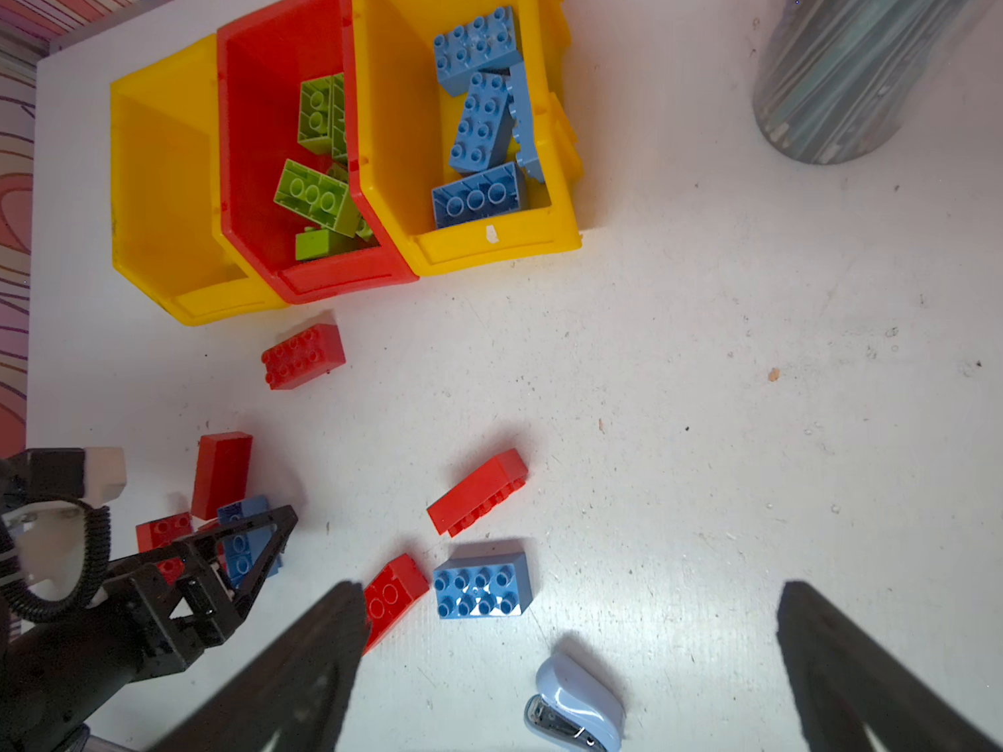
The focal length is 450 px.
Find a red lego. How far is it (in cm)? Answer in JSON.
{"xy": [306, 356], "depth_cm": 35.7}
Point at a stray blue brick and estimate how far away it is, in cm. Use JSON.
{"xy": [482, 588], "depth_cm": 29.4}
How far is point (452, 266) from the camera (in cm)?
30.0
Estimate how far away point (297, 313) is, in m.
0.39
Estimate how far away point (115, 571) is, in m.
0.28
